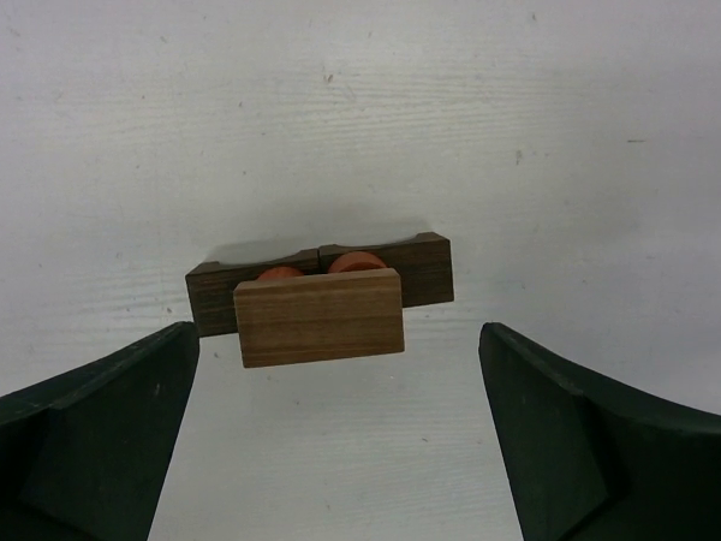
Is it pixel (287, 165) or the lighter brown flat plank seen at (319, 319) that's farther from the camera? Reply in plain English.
Depth comparison of pixel (287, 165) and the lighter brown flat plank seen at (319, 319): the farther is pixel (287, 165).
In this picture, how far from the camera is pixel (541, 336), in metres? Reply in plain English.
Pixel (541, 336) lies at roughly 0.269 metres from the camera.
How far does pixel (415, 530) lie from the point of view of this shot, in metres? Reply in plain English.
Seen from the camera, pixel (415, 530) lies at a depth of 0.283 metres.
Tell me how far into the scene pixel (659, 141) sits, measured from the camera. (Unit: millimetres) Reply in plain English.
The camera is separated from pixel (659, 141) by 258 millimetres.
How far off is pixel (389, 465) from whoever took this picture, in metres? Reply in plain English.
The camera sees pixel (389, 465) at a depth of 0.271 metres.
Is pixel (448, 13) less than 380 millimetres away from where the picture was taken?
yes
